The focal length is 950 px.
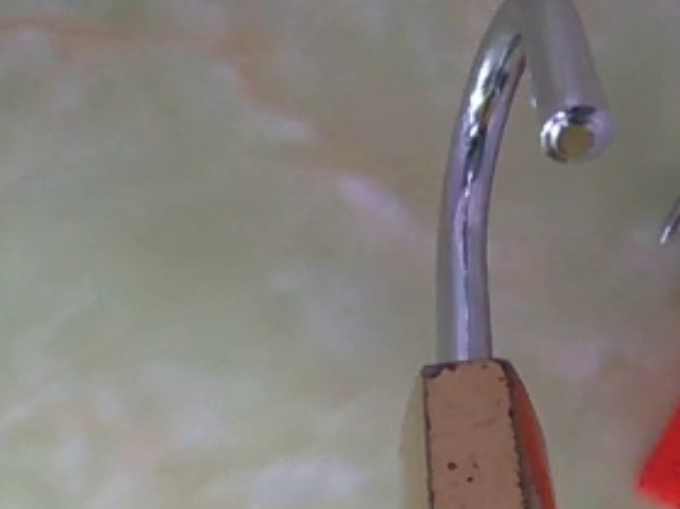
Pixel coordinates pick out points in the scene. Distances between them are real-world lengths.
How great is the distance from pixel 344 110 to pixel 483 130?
0.194 feet

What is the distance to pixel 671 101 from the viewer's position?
189mm

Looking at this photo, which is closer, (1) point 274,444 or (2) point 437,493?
(2) point 437,493

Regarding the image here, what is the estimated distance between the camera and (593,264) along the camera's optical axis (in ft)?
0.614

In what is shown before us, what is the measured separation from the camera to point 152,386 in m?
0.180

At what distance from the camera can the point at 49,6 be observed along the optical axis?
0.591 ft

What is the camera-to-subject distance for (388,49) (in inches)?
7.28

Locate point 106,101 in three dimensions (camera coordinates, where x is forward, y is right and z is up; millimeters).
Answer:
(180, -42, 28)

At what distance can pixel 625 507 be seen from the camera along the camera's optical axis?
0.613ft

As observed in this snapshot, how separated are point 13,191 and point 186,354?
4.2 centimetres

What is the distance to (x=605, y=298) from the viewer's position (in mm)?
187

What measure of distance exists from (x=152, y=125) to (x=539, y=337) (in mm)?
84

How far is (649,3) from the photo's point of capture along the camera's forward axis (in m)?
0.189

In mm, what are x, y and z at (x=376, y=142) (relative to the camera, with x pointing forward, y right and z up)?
(184, 7, 22)

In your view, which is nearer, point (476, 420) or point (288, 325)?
point (476, 420)

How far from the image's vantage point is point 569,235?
0.187 meters

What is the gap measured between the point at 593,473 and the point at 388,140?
0.078 m

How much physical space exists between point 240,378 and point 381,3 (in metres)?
0.077

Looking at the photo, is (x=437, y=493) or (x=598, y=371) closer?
(x=437, y=493)

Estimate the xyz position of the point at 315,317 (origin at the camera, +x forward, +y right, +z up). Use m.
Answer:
(0.183, -0.004, -0.012)

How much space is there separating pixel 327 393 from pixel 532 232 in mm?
51
